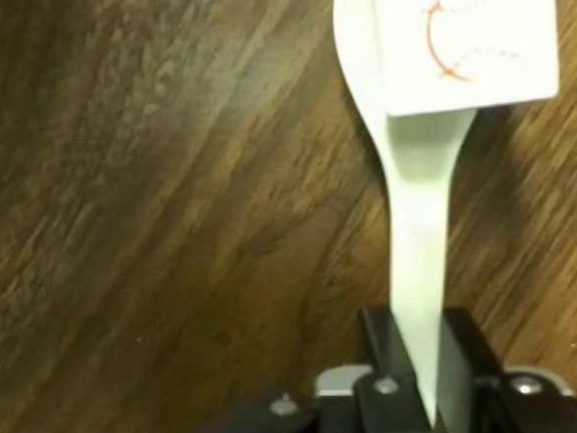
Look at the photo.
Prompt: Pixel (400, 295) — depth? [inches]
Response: 7.1

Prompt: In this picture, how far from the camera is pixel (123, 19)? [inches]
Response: 6.9

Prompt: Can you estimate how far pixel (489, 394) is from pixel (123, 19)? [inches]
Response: 4.6

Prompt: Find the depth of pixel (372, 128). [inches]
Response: 6.8

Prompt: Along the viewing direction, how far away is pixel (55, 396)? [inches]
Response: 7.3

